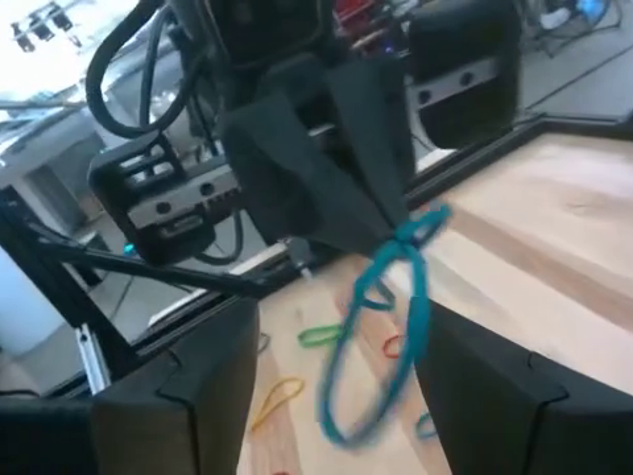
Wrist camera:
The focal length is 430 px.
the point at x=336, y=334 distance to camera (inches) = 18.9
range the point at x=235, y=359 to the point at x=336, y=334 (inches) = 16.2
straight-line distance the point at x=617, y=82 to the point at x=579, y=242 (inches) = 120.8
